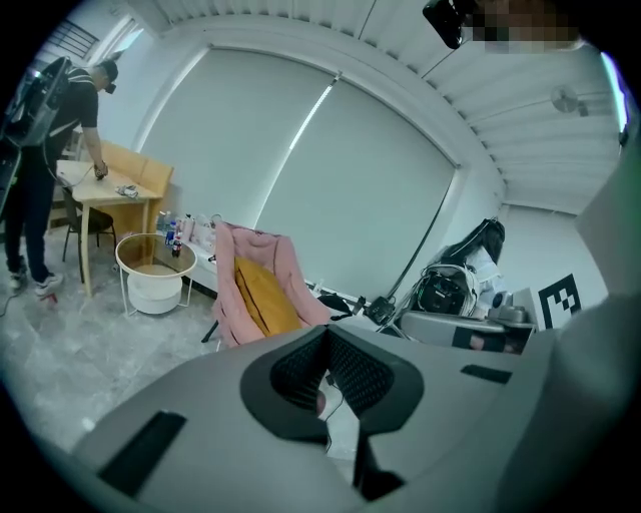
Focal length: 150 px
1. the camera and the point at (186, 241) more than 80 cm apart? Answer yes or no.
yes
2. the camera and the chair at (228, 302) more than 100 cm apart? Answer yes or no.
no
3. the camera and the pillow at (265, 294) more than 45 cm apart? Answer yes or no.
yes
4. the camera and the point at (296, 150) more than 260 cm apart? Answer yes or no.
no
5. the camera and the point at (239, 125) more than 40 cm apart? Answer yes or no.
yes
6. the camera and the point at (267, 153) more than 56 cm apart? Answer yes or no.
yes
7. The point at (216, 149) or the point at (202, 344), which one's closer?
point at (202, 344)
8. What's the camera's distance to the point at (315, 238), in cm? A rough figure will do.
144
